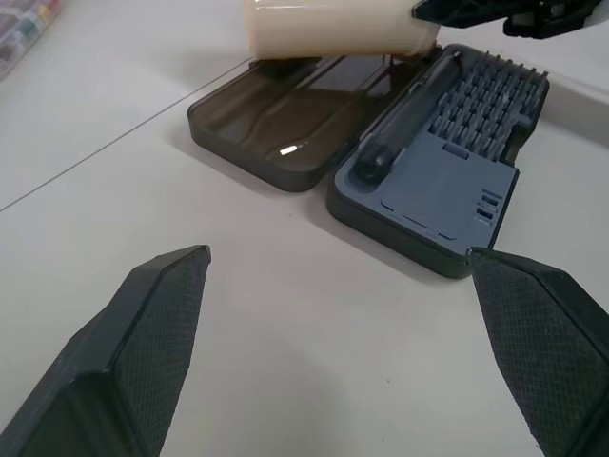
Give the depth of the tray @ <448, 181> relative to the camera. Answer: 191 mm
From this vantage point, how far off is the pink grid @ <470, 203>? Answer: I can't tell, because I don't see any pink grid.
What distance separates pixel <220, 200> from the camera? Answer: 192 mm
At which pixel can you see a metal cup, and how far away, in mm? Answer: This image doesn't seem to have a metal cup in it.
